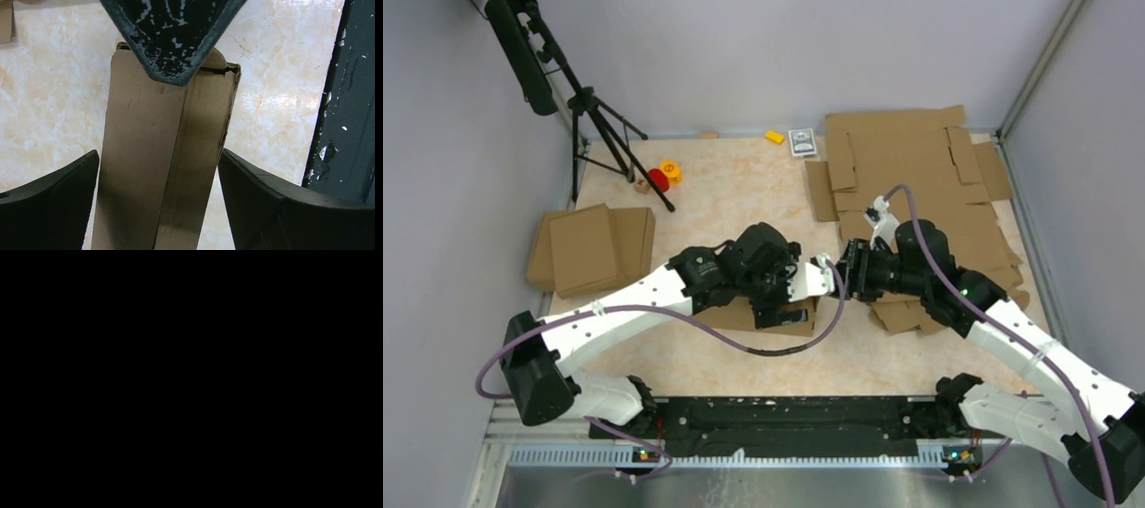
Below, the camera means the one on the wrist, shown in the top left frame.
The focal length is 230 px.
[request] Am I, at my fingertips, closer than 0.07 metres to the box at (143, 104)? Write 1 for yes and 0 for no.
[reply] 1
